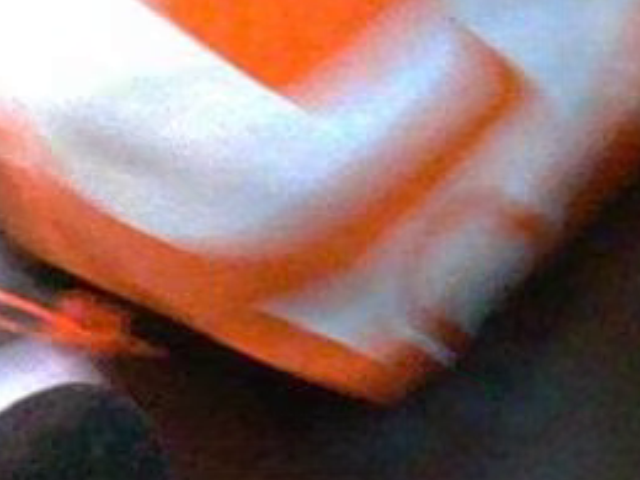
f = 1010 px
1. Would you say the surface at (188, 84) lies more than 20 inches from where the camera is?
Nope.
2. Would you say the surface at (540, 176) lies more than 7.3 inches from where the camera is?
Yep.
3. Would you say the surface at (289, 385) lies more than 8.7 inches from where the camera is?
Yep.
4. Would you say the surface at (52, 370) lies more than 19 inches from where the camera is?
Nope.
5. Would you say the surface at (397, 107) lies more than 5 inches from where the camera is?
Yep.
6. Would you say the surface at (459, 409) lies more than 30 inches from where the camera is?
Nope.
